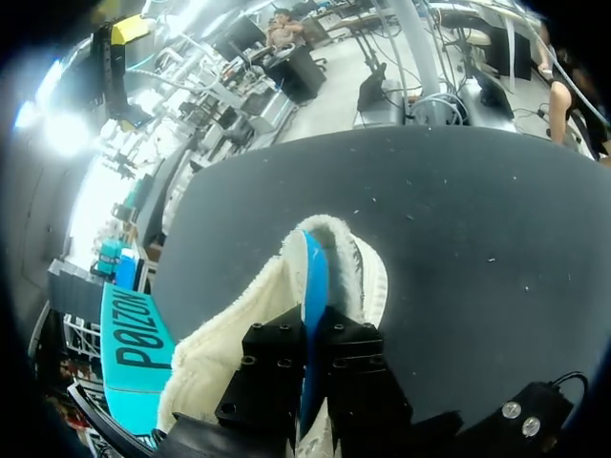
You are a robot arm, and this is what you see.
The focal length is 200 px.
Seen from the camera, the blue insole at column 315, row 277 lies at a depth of 10.3 centimeters.
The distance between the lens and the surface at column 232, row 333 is 10.0 centimeters.
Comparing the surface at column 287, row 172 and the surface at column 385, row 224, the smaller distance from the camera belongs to the surface at column 385, row 224.
